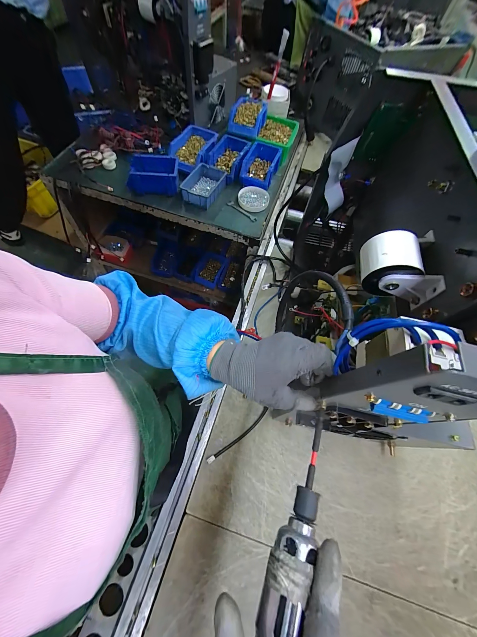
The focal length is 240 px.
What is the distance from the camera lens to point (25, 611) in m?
0.14

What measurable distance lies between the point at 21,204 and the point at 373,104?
2065 mm

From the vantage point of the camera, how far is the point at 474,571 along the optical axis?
0.42m

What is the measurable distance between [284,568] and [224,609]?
0.05 meters

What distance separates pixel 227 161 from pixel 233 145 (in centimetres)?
7.3

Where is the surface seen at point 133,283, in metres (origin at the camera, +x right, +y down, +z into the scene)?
(-0.143, -0.048, 0.320)

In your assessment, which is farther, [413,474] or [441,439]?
[413,474]

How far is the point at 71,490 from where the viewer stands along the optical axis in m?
0.18

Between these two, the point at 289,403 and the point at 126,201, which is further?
the point at 126,201

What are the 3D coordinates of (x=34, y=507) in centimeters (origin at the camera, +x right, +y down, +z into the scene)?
(-13.7, 12.7, 15.7)

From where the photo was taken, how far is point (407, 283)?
276mm

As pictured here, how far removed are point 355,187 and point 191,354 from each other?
53.1 centimetres

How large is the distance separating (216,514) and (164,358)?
346mm

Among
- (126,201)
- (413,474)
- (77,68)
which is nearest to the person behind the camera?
(413,474)

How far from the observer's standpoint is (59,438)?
0.18 meters

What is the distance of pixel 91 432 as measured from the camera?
0.20 m

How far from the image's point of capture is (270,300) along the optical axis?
26.62 inches

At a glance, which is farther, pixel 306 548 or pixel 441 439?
pixel 441 439

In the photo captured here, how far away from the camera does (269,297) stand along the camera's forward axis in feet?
2.18

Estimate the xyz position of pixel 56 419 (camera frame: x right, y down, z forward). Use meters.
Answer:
(-0.144, 0.079, 0.186)

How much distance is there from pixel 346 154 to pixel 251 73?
1.24 meters

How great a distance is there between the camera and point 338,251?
0.64 meters

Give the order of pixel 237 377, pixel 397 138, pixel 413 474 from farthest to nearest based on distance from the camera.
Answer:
pixel 413 474 > pixel 397 138 > pixel 237 377
